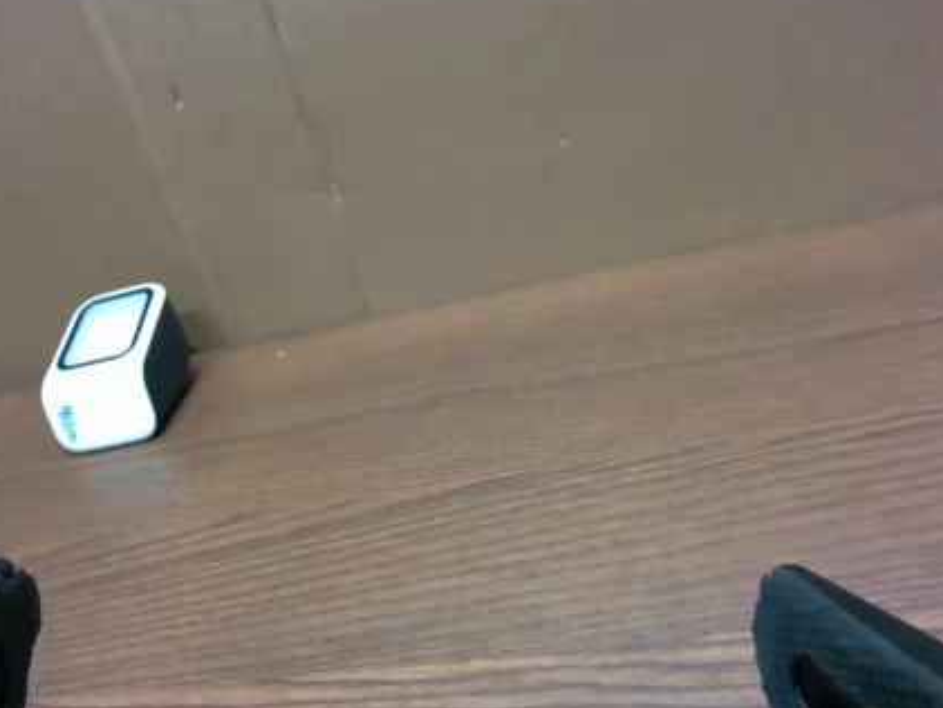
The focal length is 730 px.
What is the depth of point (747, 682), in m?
0.263
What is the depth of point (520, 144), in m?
0.576
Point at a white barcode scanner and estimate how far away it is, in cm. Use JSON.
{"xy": [115, 382], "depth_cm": 54.7}
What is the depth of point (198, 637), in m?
0.360
